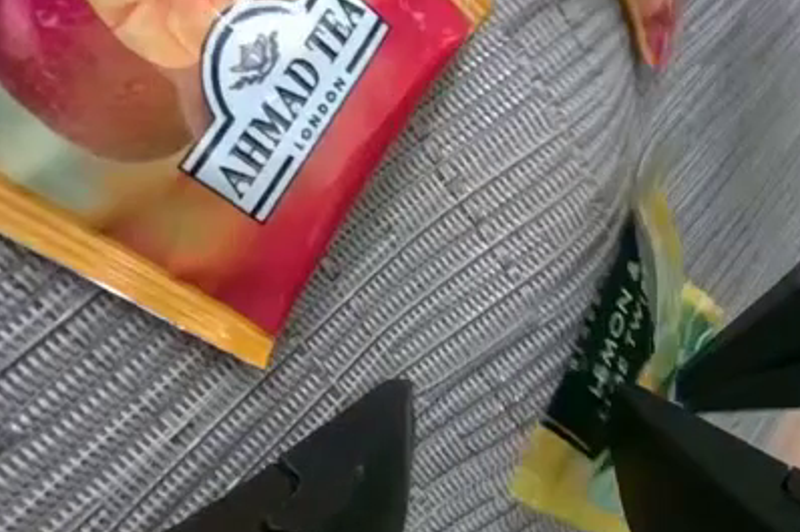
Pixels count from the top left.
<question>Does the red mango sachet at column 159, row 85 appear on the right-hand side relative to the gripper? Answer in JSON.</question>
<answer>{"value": false}</answer>
